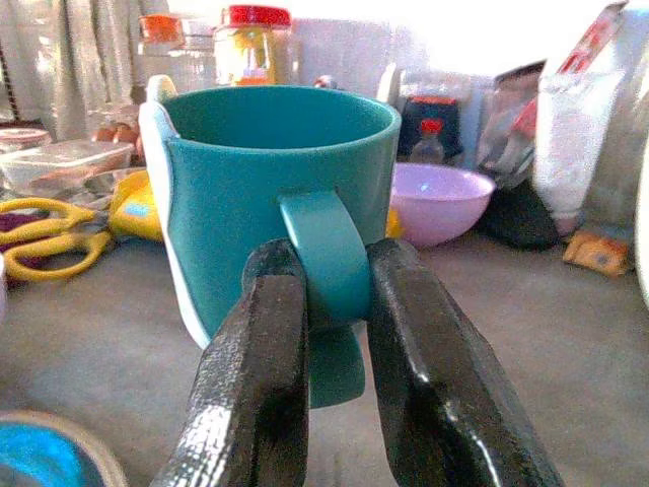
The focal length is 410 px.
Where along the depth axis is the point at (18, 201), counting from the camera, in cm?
33.7 centimeters

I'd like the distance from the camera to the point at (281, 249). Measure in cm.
9.3 centimeters

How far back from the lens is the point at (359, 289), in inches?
3.4 inches

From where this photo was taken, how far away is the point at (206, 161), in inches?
4.0 inches

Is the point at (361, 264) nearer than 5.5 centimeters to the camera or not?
no

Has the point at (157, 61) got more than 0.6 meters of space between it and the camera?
yes

